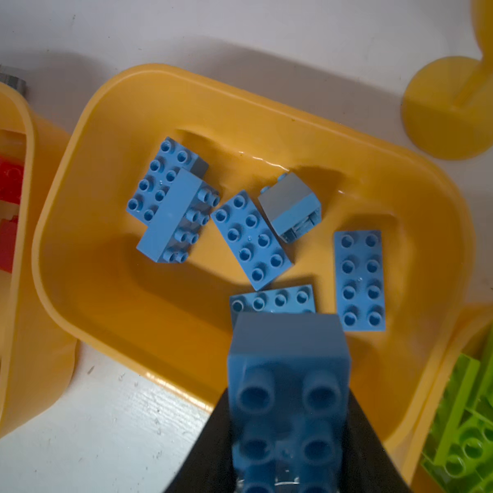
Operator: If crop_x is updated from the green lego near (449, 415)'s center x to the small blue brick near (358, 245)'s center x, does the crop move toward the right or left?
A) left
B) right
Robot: A)
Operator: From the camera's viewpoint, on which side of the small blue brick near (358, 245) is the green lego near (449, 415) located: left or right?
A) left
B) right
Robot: B)
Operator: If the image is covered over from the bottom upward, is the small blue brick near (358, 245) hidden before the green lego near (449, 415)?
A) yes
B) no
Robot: B)
